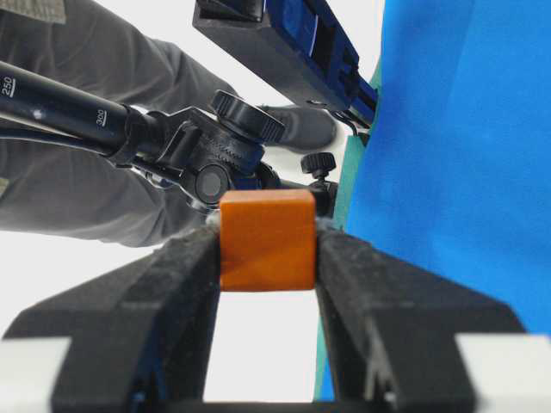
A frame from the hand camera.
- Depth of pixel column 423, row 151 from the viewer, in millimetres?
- 391 mm
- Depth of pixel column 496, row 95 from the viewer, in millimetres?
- 378 mm
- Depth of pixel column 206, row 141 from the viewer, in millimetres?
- 293 mm
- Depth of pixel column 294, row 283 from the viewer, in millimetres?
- 149 mm
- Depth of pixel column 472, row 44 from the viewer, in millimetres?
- 385 mm
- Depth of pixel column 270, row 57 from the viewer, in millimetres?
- 229 mm
